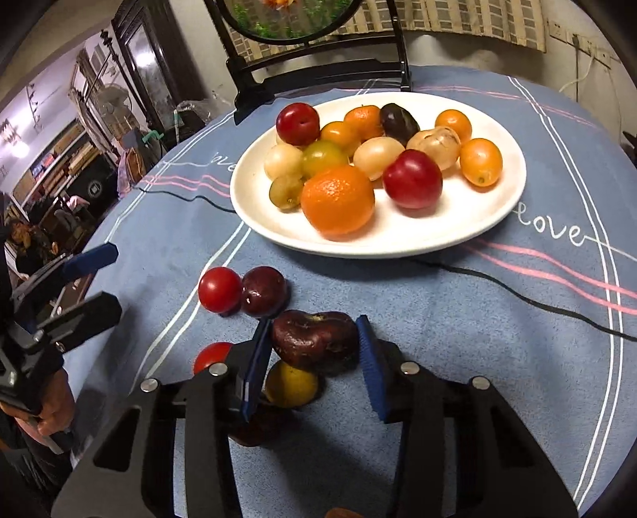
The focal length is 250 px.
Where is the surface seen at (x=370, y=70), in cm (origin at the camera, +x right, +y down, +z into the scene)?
(9.7, -33.4, 32.7)

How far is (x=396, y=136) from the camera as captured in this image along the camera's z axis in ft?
0.610

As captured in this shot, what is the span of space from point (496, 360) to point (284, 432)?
0.112m

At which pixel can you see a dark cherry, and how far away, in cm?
(264, 292), 13.6 cm

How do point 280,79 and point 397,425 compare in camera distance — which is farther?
point 280,79

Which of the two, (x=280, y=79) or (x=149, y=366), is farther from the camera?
(x=280, y=79)

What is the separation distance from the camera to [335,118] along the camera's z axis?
259 millimetres

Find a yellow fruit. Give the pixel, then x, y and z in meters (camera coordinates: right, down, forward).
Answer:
(292, 385), at (-0.011, 0.056, 0.100)

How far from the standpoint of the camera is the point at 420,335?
0.371 feet

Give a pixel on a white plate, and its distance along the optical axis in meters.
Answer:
(458, 235), 0.103 meters

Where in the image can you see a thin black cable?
[518,291]

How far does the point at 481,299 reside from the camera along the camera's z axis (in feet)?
0.362

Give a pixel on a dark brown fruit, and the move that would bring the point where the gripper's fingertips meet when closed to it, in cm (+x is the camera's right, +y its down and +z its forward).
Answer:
(315, 340), offset (-0.1, -0.3, -2.9)

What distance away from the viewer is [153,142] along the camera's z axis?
1450 mm

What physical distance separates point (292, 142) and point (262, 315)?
0.484ft

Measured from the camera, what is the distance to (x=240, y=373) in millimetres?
76

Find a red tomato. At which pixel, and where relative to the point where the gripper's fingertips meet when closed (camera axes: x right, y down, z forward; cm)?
(220, 290), offset (-6.1, -1.8, 1.5)

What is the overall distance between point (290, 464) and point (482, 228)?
0.497 ft

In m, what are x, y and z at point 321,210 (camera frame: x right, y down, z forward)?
(0.003, -0.029, 0.140)

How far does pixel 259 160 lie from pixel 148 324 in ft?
0.620

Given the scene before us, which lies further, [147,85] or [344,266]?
[147,85]

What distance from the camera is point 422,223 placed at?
0.486ft

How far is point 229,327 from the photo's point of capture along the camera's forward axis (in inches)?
5.99
